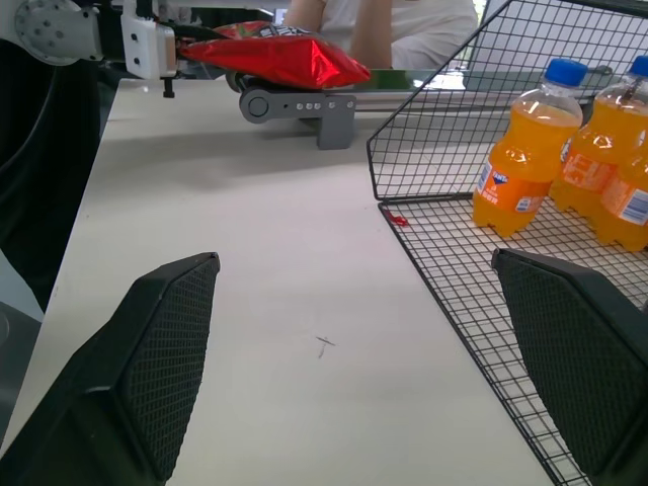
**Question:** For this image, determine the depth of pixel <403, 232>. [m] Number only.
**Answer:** 0.386

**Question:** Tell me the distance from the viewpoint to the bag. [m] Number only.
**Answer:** 0.419

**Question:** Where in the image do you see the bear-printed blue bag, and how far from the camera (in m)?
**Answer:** can't see any bear-printed blue bag

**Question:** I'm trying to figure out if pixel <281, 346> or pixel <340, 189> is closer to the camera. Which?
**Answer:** pixel <281, 346>

